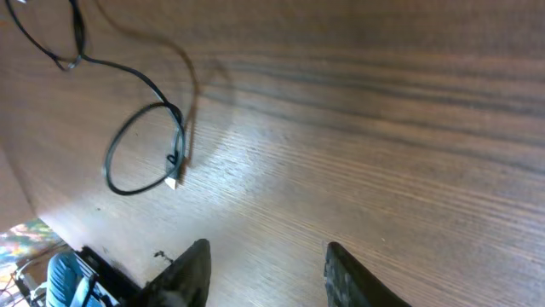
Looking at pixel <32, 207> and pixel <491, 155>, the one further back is pixel <32, 207>.
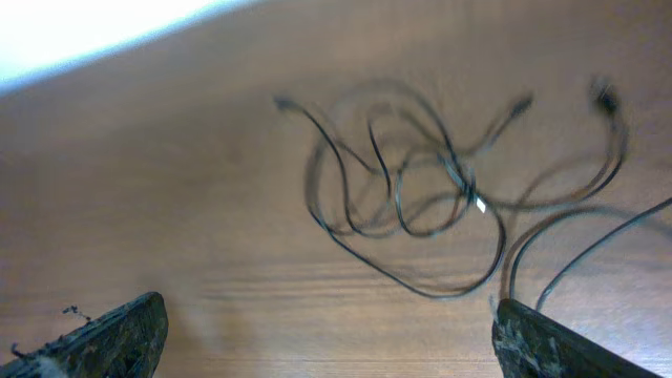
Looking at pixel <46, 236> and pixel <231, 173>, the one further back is pixel <46, 236>.
